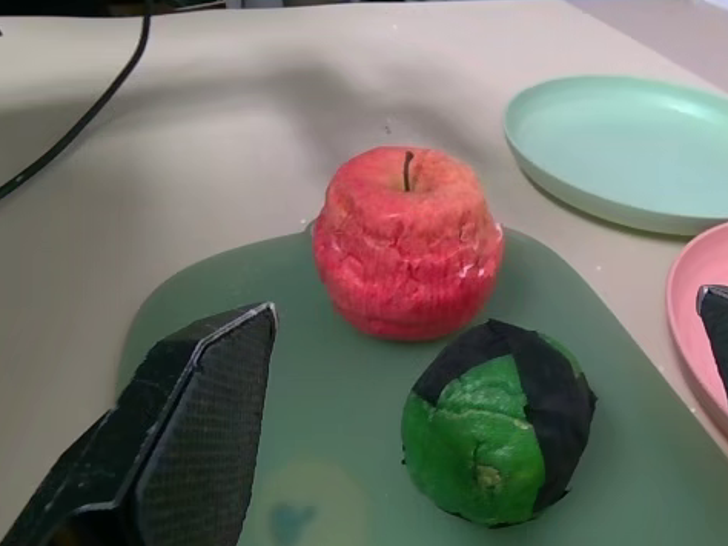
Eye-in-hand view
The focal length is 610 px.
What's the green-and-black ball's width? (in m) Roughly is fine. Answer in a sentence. A gripper closing on the green-and-black ball needs an opening of about 0.05m.
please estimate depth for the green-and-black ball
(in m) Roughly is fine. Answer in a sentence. Looking through the camera, the green-and-black ball is about 0.18m away.
